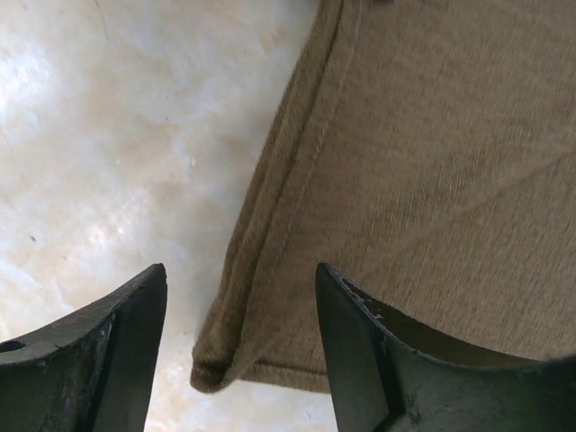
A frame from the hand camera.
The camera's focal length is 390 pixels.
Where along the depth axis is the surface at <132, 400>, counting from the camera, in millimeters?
~100 mm

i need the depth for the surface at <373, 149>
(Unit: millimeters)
~186 mm

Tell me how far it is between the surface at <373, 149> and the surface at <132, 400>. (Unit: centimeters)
~14.3 cm

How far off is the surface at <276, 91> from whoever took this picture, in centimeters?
~17.5 cm

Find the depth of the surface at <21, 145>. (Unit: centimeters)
~16.1 cm

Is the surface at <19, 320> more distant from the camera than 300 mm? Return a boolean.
false

